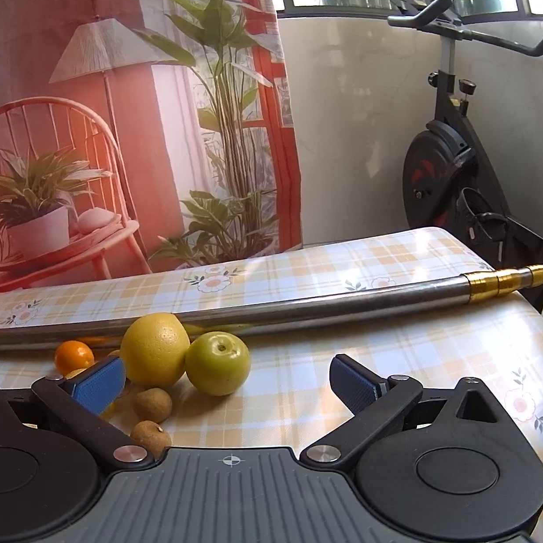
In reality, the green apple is 5 centimeters wide.
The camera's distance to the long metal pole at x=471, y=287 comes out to 24 centimeters.
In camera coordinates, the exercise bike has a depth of 79 centimeters.
